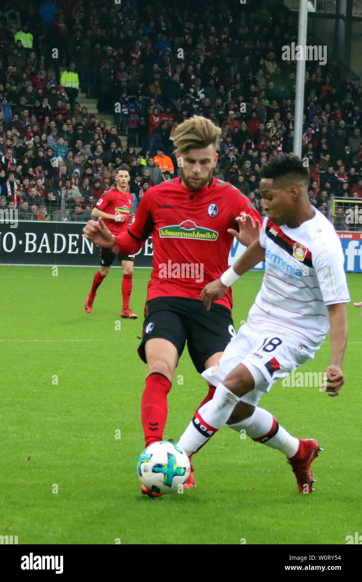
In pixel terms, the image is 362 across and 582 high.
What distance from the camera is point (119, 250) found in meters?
10.5

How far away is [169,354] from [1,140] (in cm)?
3740

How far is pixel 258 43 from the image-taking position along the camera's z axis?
195 feet

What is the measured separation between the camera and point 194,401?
46.6 ft

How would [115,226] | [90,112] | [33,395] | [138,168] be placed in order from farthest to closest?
1. [90,112]
2. [138,168]
3. [115,226]
4. [33,395]

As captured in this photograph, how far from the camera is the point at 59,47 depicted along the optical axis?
52.5 metres

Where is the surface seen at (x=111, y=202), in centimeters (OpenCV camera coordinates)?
(-115, -147, 2727)

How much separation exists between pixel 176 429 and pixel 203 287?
90.6 inches

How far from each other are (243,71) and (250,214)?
156 feet

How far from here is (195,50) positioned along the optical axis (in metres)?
56.8

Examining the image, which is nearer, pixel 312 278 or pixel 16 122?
pixel 312 278

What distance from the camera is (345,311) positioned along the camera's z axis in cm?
817

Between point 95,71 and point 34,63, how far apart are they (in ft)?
9.81

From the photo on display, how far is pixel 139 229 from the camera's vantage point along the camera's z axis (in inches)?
415

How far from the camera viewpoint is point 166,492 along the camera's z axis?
866 cm

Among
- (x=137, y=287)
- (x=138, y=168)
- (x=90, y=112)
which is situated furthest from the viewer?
(x=90, y=112)

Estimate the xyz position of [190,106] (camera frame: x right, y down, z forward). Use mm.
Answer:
(311, -5834, 52094)

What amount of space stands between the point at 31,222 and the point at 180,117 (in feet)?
40.6

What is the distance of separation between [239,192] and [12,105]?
3857 cm

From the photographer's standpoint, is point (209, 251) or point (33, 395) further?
point (33, 395)

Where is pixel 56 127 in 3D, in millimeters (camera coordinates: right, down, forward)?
(-3635, -4772, 48062)

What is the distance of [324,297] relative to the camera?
8180 millimetres

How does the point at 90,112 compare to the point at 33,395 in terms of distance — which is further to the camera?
the point at 90,112
